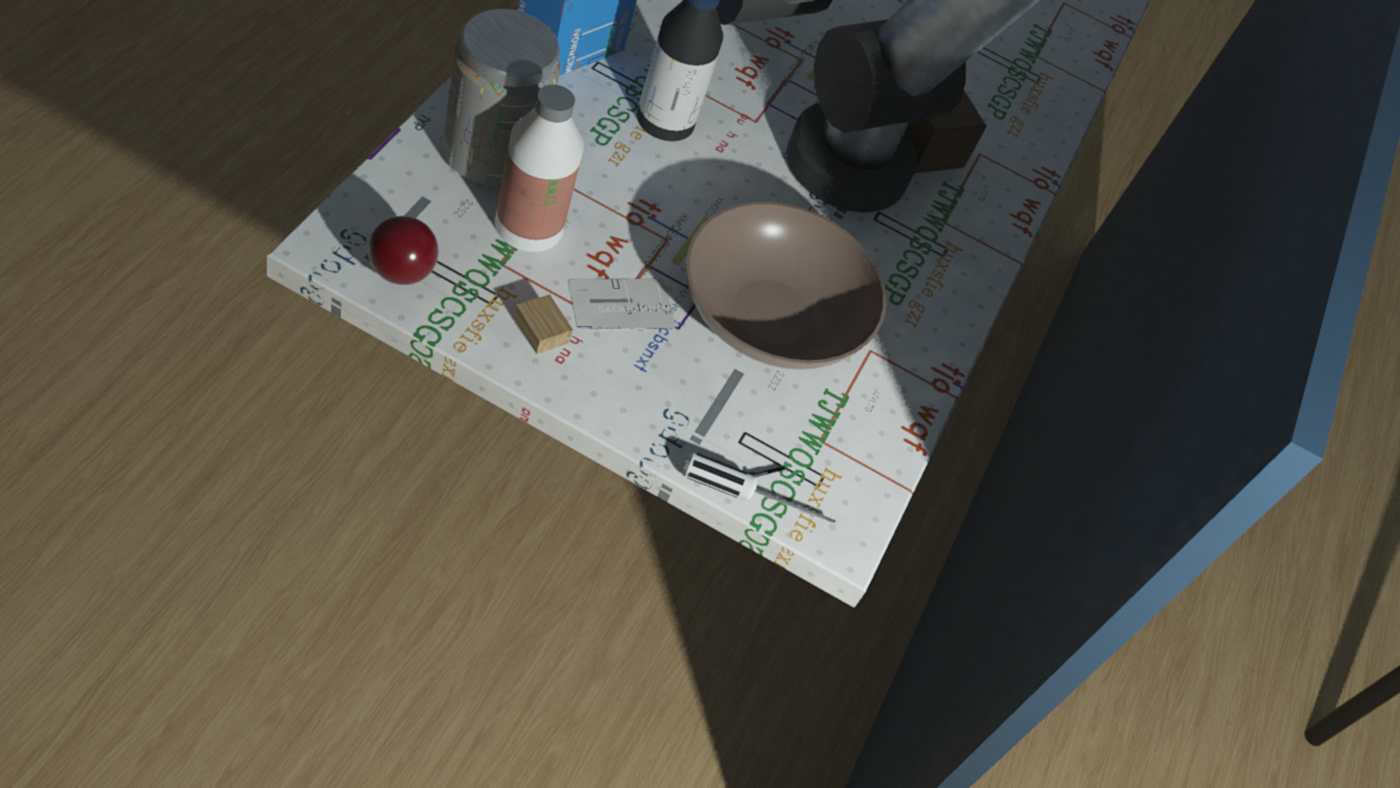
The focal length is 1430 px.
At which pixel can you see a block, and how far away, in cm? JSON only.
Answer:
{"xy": [543, 324], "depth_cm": 117.0}

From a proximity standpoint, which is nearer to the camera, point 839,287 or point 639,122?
point 839,287

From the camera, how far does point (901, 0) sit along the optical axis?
5.165 ft

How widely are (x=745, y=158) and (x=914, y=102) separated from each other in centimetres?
18.0

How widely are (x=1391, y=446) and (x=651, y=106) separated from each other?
5.349 feet

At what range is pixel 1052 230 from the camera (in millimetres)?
2491

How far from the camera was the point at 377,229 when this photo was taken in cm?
115.1

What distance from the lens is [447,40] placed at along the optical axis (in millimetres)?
2404

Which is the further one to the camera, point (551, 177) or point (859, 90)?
point (859, 90)

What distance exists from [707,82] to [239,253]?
99.3cm

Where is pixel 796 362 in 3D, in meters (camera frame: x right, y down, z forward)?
(0.079, -0.026, 1.171)

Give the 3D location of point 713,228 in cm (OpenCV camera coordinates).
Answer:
(1.2, -14.5, 125.1)

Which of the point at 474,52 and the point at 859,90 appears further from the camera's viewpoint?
the point at 859,90

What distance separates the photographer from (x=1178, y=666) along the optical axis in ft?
6.62

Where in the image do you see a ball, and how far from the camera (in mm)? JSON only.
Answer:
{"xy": [403, 250], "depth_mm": 1139}

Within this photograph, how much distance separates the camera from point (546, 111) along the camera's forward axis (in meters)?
1.13

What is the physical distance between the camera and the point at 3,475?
5.790 feet

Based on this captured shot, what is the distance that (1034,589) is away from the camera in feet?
4.28

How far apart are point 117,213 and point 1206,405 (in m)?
1.58
